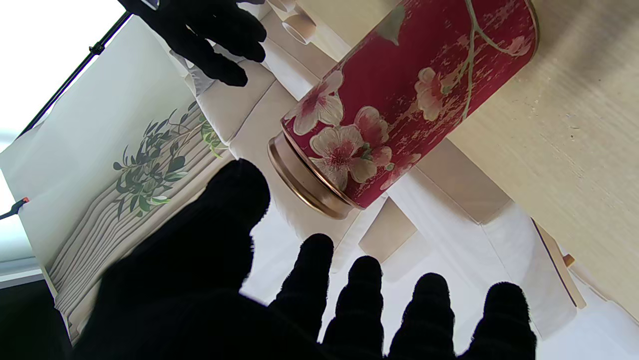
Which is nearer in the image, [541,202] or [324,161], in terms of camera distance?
[324,161]

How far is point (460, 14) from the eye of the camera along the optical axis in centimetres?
17.2

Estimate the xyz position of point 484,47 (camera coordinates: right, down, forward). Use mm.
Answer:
(102, -87, 176)

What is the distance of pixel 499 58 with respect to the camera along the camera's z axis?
0.594 feet

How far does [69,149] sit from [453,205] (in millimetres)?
1204

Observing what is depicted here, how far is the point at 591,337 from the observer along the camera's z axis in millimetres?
535

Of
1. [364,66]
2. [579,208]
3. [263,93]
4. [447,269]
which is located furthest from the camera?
[263,93]

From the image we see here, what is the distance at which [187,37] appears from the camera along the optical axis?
222 mm

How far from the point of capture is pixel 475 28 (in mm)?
172

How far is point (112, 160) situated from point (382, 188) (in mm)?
982

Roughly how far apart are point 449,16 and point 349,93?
0.259ft

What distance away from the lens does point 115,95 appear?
0.90 metres

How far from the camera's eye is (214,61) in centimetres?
23.3

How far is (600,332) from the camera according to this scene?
530mm

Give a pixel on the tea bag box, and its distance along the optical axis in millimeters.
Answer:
[399, 95], 178 millimeters

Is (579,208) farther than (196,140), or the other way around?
(196,140)

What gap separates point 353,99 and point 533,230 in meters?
0.59

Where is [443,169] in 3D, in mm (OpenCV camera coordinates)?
(252, -26, 591)
